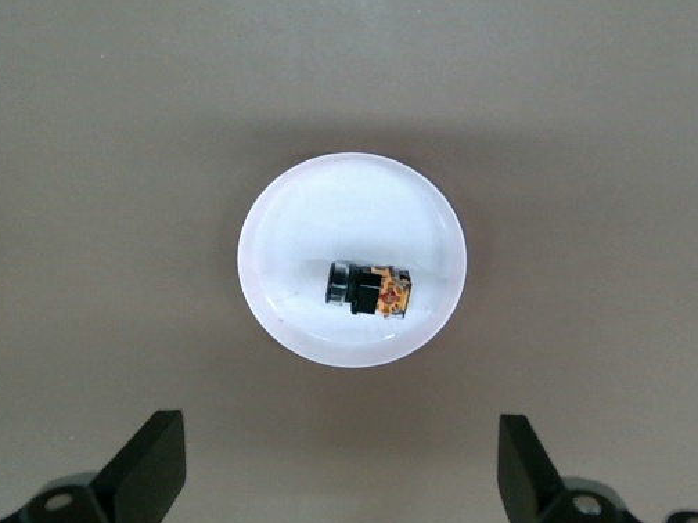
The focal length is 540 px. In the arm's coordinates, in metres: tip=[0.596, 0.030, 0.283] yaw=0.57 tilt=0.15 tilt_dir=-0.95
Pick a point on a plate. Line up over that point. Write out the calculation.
Plate: at (364, 209)
Where the gripper would land: (361, 214)
Error right in the image ~ 0.003 m
Error up in the image ~ 0.004 m
Image right, in the arm's axes = (cos(yaw), sin(yaw)) = (cos(0.57), sin(0.57)) = (0.842, 0.540)
Image up, in the arm's axes = (-sin(yaw), cos(yaw)) = (-0.540, 0.842)
Move = error right * image right + error up * image up = 0.003 * (0.842, 0.540) + 0.004 * (-0.540, 0.842) = (0.000, 0.005) m
Target = tip + move = (0.596, 0.030) + (0.000, 0.005) = (0.596, 0.035) m
Length of the move = sqrt(0.000**2 + 0.005**2) = 0.005 m
Lined up to begin with (within 0.02 m)? 0.005 < 0.02, so yes
